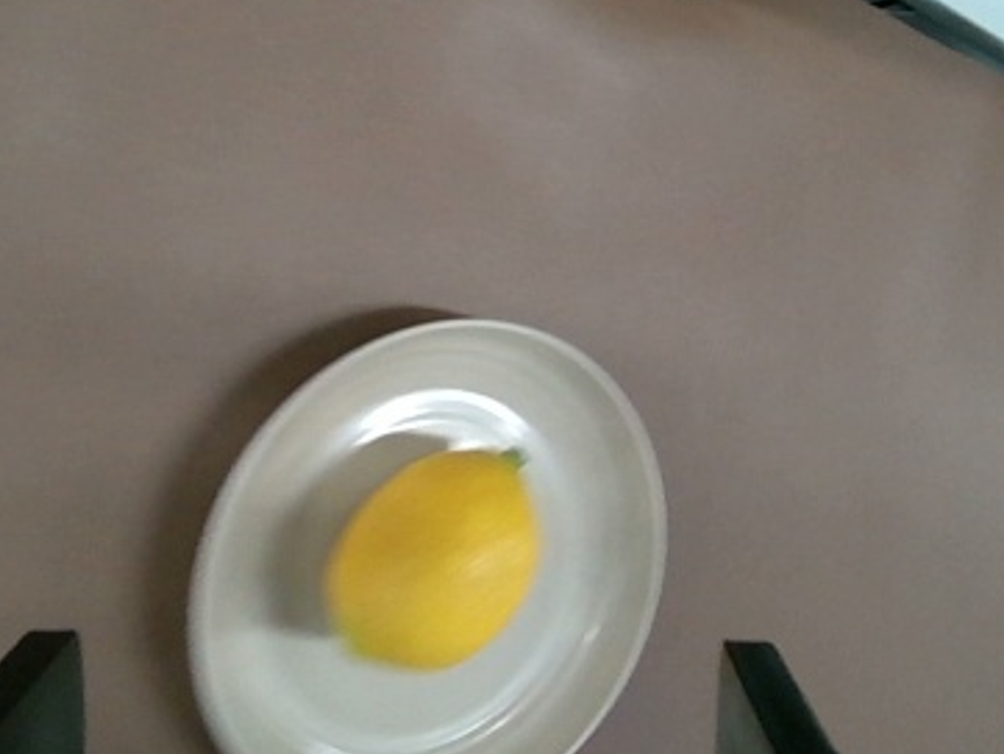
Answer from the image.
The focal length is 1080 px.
Of the lemon and the beige-white plate located at x=360, y=747, the more compact one in real life is the lemon.
The way the lemon must go, vertically in the frame, to land at the beige-white plate located at x=360, y=747 is down.
